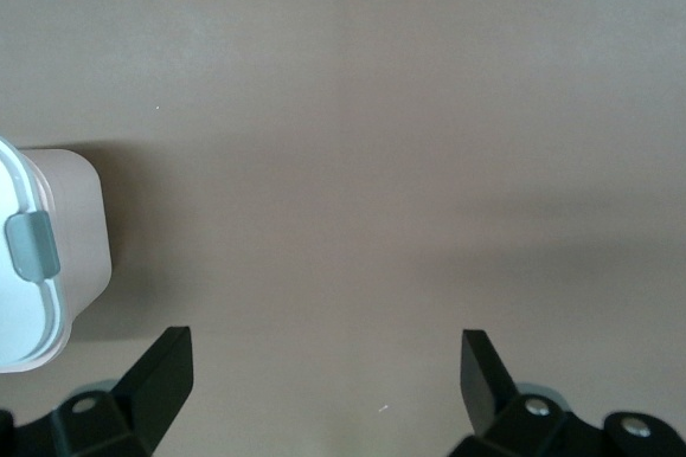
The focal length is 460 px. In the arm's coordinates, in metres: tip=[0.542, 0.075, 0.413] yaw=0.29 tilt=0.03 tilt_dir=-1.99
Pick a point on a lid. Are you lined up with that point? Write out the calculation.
Lid: at (23, 311)
Where the gripper would land: (355, 177)
Gap right in the image ~ -0.309 m
Gap up in the image ~ -0.100 m
Image right, in the arm's axes = (cos(yaw), sin(yaw)) = (cos(0.29), sin(0.29)) = (0.958, 0.286)
Image up, in the arm's axes = (-sin(yaw), cos(yaw)) = (-0.286, 0.958)
Move = gap right * image right + gap up * image up = -0.309 * (0.958, 0.286) + (-0.100) * (-0.286, 0.958) = (-0.267, -0.184) m
Target = tip + move = (0.542, 0.075) + (-0.267, -0.184) = (0.275, -0.109) m
Length of the move = sqrt((-0.267)**2 + (-0.184)**2) = 0.324 m
Lined up (within 0.02 m)? 0.324 >= 0.02, so no
